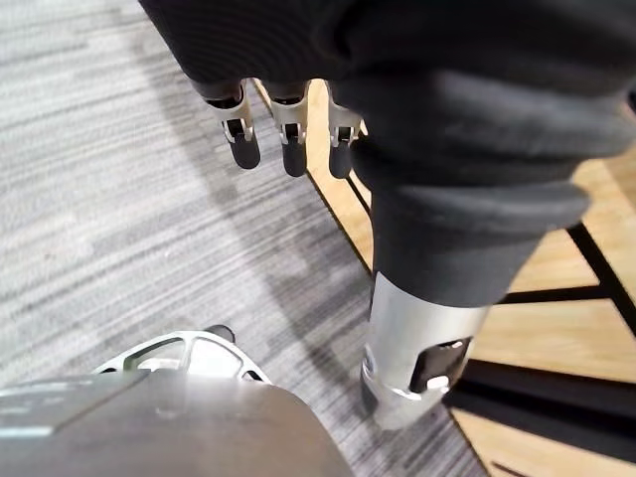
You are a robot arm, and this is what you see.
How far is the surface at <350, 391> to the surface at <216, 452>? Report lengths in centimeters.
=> Approx. 57.3 centimeters
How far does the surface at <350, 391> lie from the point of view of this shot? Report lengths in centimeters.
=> Approx. 64.8 centimeters
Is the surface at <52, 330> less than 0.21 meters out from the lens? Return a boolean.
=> False
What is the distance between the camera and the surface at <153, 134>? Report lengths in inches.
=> Approx. 26.3 inches
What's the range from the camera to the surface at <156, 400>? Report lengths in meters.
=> Approx. 0.181 meters
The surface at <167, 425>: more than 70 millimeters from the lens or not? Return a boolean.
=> True
